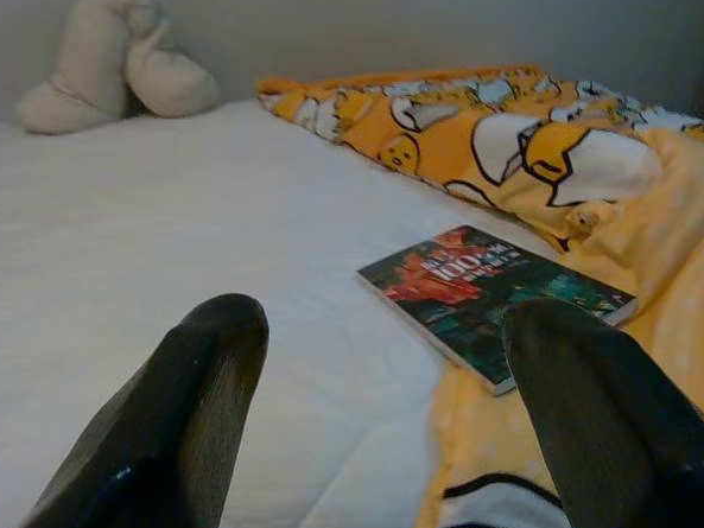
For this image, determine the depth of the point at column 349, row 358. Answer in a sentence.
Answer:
The estimated depth of the point at column 349, row 358 from the camera is 15.5 inches.
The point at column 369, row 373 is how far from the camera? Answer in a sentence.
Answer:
Along the camera's viewing axis, the point at column 369, row 373 is 14.9 inches out.
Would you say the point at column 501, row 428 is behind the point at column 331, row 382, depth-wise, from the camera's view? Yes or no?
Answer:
no
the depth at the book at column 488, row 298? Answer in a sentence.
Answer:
Looking through the camera, the book at column 488, row 298 is about 16.4 inches away.
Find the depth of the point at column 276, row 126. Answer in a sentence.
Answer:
The range from the camera to the point at column 276, row 126 is 42.6 inches.
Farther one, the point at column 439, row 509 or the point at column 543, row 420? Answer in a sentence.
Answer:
Out of the point at column 439, row 509 and the point at column 543, row 420, the one further from the camera is the point at column 439, row 509.
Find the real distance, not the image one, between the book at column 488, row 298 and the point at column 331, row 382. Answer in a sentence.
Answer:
As the crow flies, the book at column 488, row 298 to the point at column 331, row 382 is 5.9 inches.
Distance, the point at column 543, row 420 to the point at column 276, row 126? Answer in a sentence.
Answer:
The point at column 276, row 126 lies at a distance from the point at column 543, row 420 of about 41.9 inches.
